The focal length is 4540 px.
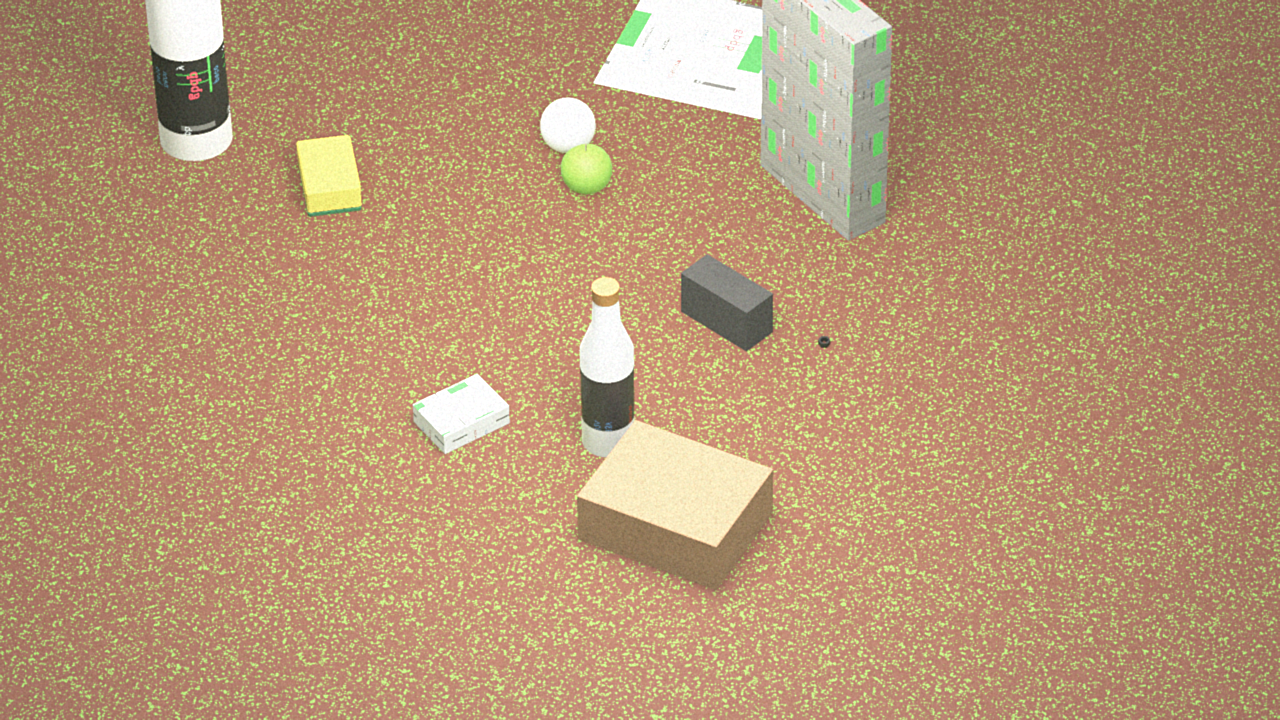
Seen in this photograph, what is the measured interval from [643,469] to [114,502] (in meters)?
0.596

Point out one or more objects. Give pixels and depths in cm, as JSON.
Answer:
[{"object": "ball", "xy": [567, 124], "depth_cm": 546.0}, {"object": "block", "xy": [727, 302], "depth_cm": 521.6}]

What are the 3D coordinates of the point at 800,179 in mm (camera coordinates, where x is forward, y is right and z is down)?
(5417, 192, -216)

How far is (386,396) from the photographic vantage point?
5191 millimetres

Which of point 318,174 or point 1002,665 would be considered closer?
point 1002,665

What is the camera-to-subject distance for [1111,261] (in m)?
5.351

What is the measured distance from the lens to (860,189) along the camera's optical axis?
534.0cm

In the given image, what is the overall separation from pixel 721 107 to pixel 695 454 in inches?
27.19

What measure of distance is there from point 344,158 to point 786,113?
535 mm

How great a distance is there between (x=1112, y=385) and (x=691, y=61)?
2.506 feet

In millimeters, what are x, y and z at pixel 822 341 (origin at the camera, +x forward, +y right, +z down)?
(5252, 211, -21)

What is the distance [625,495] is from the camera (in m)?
4.970

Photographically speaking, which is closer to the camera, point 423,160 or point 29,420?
point 29,420

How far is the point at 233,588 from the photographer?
16.295ft

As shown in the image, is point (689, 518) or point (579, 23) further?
point (579, 23)

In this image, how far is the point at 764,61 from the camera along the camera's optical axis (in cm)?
537.1

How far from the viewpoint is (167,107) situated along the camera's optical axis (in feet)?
17.909

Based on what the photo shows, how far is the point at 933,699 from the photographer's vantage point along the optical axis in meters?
4.834
